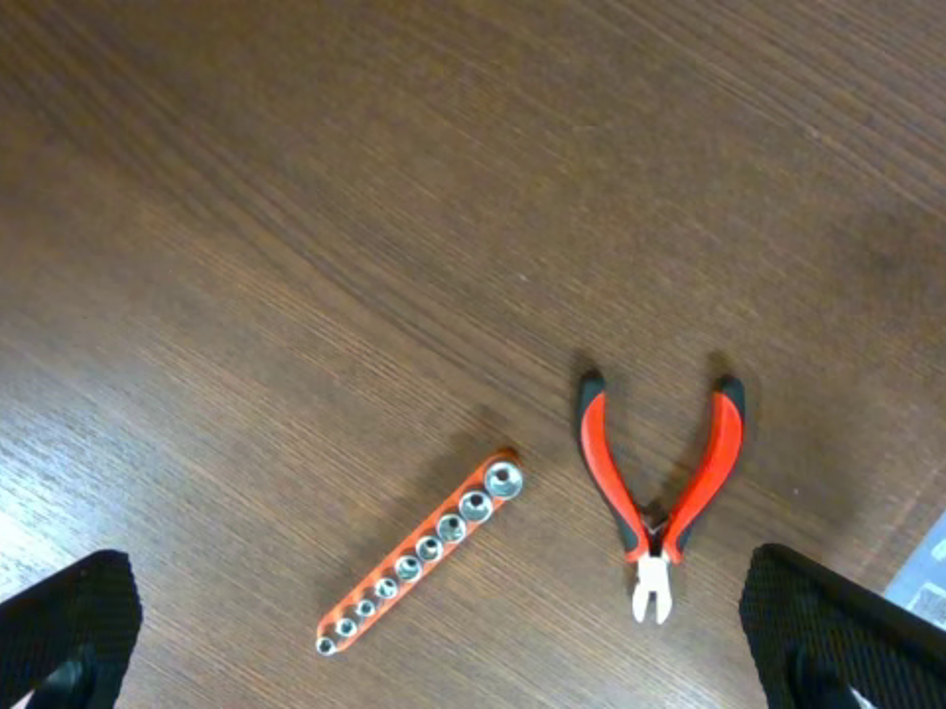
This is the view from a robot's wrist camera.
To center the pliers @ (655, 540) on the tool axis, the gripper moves 9 cm to the right and 12 cm down.
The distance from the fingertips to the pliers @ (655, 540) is 21 cm.
